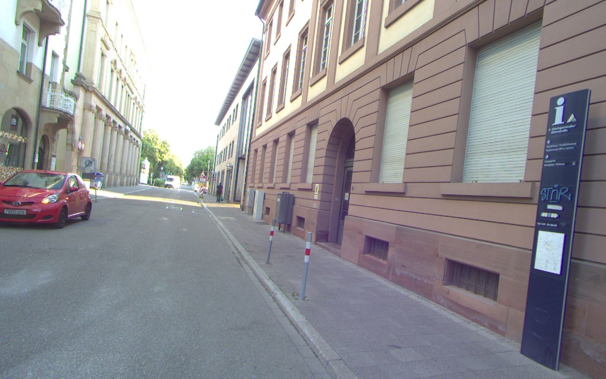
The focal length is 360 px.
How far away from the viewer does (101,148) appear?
3342 cm

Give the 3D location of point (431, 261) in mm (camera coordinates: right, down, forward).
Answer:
(2156, 1161, 5950)

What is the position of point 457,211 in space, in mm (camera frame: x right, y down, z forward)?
(2417, 340, 5570)

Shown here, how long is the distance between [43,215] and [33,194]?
62 centimetres

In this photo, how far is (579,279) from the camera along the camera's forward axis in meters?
3.73

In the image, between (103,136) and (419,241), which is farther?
(103,136)

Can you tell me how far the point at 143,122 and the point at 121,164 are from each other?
1596cm

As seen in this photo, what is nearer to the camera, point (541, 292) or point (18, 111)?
point (541, 292)

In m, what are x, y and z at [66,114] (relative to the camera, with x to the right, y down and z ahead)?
(-12.44, -3.78, 19.04)

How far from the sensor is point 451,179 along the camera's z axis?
5.84 meters

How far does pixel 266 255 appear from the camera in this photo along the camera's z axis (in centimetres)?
869

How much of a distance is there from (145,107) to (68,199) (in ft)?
173

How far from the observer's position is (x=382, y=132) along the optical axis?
8398 millimetres

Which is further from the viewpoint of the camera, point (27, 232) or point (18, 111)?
point (18, 111)

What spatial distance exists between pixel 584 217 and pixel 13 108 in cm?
1967

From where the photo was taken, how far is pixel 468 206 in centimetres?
538

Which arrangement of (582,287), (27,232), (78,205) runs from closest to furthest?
(582,287) → (27,232) → (78,205)

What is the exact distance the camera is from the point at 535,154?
4.45 metres

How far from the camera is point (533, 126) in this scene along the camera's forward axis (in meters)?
4.53

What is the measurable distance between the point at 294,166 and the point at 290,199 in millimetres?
1428

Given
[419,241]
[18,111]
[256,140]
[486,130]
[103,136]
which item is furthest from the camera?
[103,136]

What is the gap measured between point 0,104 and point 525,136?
58.9 feet

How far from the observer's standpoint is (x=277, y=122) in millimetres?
18239
